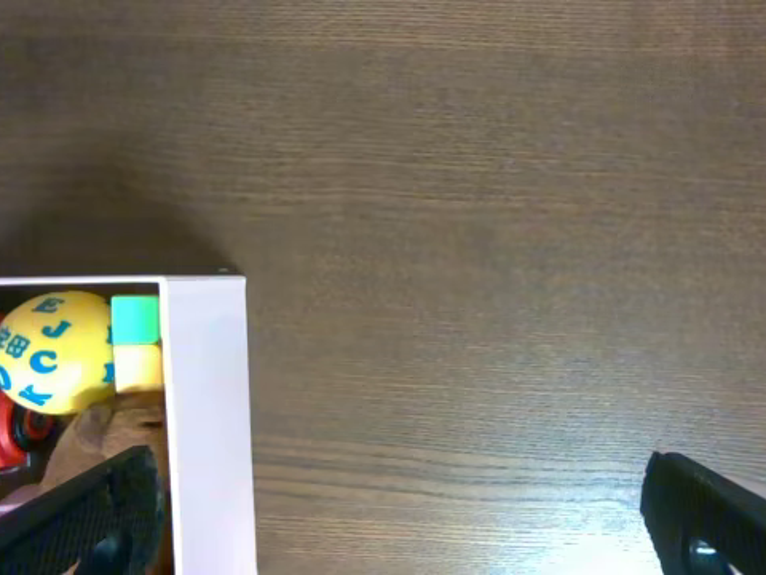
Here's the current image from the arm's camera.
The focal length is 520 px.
Query: what sideways move puts the gripper in line with the box located at <201, 297>? Give it in inches. Format: JSON Count left as positive.
Result: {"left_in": 3.9}
Query: What direction, left or right, puts the gripper in line with the yellow lettered ball located at <53, 368>? Format: JSON
Result: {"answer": "left"}
Query: How far must the end effector move forward until its tips are level with the box located at <201, 297>? Give it in inches. Format: JSON
Result: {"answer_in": 5.8}
Query: Compute the distance along the gripper's forward axis from the finger tips to the yellow lettered ball located at <53, 368>. Give it in inches. Format: JSON
Result: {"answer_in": 5.3}
